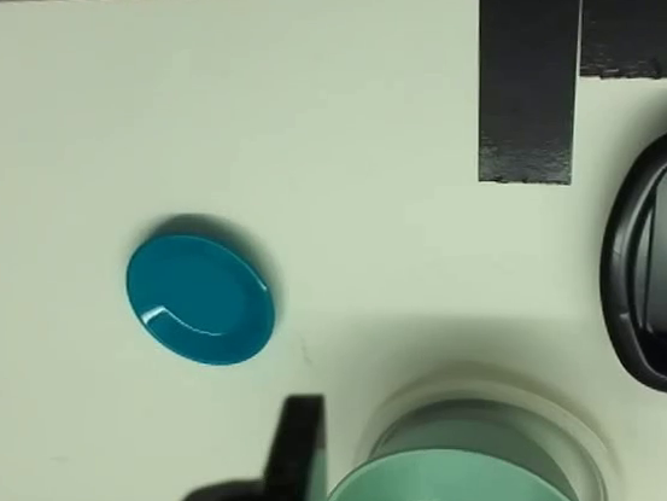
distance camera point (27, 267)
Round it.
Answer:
roughly 60cm
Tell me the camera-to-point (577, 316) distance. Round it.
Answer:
roughly 51cm
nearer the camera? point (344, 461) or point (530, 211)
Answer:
point (530, 211)
